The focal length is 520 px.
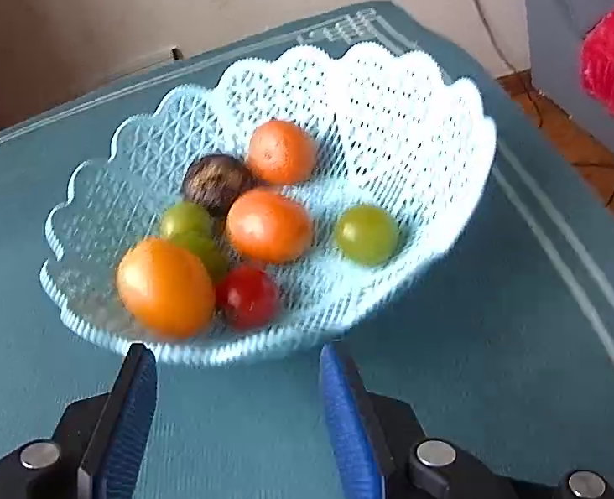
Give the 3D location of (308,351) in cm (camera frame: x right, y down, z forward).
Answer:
(0.1, 4.4, 22.0)

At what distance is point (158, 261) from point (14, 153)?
1.200 feet

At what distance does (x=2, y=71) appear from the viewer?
1.270 meters

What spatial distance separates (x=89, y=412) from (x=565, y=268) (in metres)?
0.209

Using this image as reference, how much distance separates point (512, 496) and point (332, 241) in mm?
189

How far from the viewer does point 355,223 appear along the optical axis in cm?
22.5

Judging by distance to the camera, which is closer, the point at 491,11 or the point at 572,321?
the point at 572,321

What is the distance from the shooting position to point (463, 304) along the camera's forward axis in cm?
22.0

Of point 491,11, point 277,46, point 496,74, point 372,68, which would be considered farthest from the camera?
point 496,74

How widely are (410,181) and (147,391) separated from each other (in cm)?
18.9

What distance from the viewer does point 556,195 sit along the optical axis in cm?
25.4

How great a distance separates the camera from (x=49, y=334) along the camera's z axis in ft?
0.856

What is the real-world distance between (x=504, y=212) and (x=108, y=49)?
4.511 ft

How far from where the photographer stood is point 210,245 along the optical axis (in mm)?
239

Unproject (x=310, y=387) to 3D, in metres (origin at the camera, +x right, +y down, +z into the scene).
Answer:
(0.002, 0.057, 0.206)

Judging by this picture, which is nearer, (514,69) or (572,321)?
(572,321)

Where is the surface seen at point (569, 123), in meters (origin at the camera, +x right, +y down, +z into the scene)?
(0.865, -0.391, 1.492)

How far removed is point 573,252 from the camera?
225 millimetres

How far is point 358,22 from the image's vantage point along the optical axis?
0.483 meters

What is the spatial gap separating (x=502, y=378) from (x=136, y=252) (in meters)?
0.156

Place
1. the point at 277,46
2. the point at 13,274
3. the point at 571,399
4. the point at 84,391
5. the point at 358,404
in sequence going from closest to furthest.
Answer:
1. the point at 358,404
2. the point at 571,399
3. the point at 84,391
4. the point at 13,274
5. the point at 277,46

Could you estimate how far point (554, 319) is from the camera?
202 mm

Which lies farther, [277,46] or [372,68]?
[277,46]
